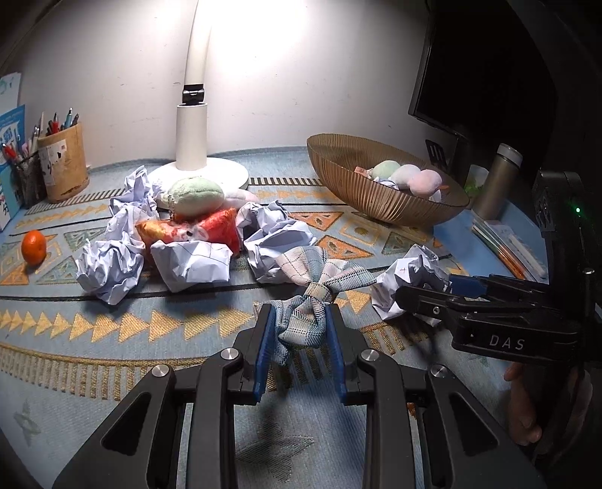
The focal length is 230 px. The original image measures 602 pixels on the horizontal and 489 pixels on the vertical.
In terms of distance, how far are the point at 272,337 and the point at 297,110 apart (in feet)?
1.31

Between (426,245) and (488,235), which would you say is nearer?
(426,245)

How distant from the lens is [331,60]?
0.31m

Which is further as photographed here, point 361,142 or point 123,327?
point 361,142

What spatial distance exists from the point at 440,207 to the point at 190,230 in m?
0.25

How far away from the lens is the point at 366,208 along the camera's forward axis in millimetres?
266

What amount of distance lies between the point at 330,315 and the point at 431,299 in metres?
0.08

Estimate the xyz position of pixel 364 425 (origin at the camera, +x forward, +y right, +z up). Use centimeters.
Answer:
(11.1, 4.2, -11.1)

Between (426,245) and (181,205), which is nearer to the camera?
(181,205)

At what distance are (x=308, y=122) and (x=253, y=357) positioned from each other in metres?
0.42

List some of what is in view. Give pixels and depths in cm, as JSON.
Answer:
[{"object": "plaid bow", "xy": [312, 301], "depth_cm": 12.5}]

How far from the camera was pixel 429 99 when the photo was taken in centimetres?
29.7

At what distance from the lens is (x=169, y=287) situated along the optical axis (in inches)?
6.13

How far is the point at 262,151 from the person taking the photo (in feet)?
1.32

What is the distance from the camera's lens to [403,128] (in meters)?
0.44

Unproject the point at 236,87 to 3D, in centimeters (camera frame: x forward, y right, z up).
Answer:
(31.1, -10.6, 27.7)

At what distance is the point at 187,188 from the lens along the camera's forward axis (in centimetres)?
15.7

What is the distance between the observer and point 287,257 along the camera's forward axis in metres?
0.15
